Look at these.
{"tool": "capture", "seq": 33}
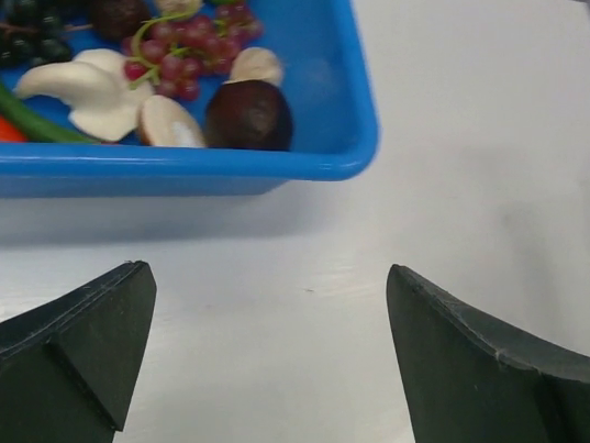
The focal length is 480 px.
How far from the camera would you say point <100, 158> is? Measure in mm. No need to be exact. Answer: 250 mm
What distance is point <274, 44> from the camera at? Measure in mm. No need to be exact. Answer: 433 mm
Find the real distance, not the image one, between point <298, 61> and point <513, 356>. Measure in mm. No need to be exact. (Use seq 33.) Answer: 362 mm
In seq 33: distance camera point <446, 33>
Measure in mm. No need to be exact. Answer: 603 mm
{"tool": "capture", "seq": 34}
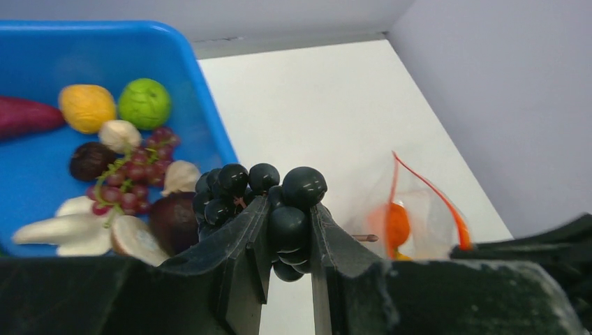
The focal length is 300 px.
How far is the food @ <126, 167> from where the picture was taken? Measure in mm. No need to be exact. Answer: 363 mm
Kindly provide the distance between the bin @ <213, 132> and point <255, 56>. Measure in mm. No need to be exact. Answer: 298 mm
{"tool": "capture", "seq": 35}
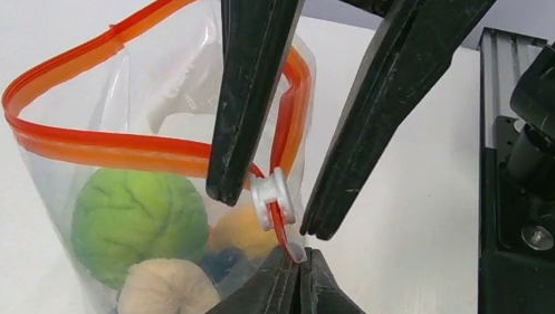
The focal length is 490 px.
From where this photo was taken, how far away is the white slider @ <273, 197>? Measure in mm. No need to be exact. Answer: 128 mm
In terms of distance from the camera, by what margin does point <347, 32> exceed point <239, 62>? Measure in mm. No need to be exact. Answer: 575 mm
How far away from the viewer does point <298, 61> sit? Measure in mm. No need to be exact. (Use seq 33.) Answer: 401 mm
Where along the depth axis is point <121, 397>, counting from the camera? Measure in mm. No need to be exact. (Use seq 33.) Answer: 122 mm
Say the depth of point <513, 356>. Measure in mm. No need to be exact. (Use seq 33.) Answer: 77 mm
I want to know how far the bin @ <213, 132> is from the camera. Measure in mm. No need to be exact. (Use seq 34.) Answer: 354 mm
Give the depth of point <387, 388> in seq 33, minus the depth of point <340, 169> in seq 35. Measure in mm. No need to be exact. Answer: 305 mm
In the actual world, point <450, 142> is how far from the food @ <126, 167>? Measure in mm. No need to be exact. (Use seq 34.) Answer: 705 mm
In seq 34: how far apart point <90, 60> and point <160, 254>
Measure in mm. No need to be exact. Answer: 255 mm
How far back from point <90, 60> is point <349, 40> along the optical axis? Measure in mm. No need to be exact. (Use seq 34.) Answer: 378 mm
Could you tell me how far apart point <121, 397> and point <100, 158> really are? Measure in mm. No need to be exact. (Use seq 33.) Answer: 161 mm
